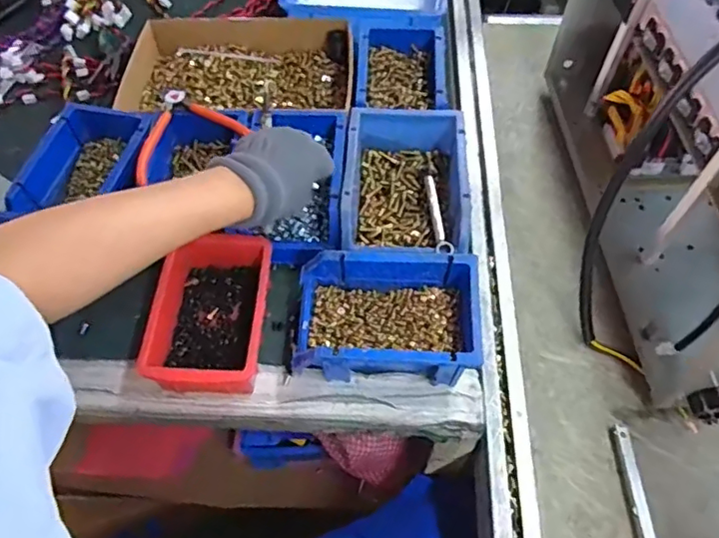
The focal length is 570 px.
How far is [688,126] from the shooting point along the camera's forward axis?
0.522 m

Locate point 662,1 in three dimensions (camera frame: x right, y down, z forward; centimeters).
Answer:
(29.4, -25.9, 55.4)

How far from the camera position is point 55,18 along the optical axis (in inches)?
31.36

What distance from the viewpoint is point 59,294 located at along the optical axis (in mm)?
355

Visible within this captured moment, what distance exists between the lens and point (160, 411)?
50.6cm

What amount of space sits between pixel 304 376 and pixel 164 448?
449mm

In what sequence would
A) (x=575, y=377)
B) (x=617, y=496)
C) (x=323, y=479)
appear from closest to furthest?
(x=617, y=496)
(x=575, y=377)
(x=323, y=479)

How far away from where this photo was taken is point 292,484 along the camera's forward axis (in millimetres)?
841

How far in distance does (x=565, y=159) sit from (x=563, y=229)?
106mm

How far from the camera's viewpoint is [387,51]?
0.704 meters

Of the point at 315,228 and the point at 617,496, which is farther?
the point at 315,228

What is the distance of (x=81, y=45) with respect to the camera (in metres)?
0.772

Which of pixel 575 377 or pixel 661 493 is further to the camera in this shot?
pixel 575 377

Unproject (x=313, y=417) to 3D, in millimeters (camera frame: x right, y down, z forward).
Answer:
(-41, 132, 506)

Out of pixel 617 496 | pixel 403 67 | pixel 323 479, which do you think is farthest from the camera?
pixel 323 479

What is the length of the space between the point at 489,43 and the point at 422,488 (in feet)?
1.995

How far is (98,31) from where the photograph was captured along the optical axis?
783 mm

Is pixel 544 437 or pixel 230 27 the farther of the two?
pixel 230 27

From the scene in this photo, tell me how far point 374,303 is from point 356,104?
0.229 m

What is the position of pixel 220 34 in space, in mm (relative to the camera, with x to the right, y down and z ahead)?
(-179, -301, 733)

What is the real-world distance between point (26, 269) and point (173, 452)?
1.976 feet

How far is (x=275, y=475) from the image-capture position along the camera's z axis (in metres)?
0.853

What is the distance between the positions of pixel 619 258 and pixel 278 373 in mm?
378
